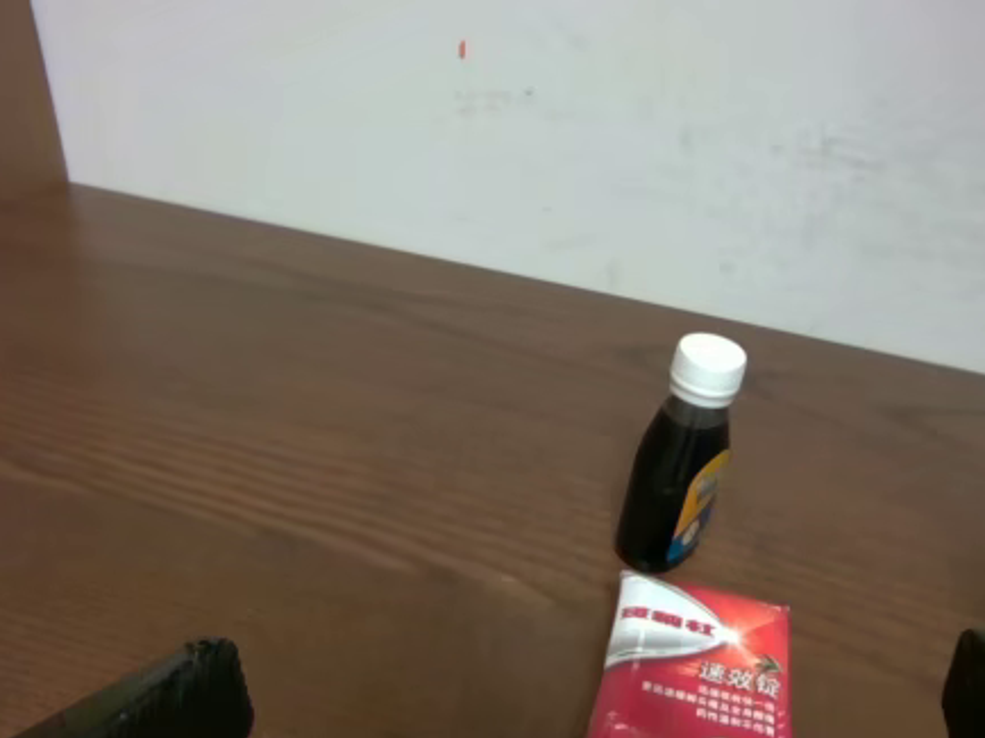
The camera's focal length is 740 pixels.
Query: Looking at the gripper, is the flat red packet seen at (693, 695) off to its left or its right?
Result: Looks like right.
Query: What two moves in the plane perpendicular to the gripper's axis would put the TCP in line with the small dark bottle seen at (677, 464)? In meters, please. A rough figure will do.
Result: The gripper should go 0.04 m to the right and 0.09 m down.
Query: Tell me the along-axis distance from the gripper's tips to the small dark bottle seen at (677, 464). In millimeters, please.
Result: Still 208 mm.
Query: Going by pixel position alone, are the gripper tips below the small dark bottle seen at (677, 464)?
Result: Yes.
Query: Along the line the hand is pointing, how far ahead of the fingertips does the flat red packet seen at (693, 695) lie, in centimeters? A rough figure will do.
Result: About 11 cm.
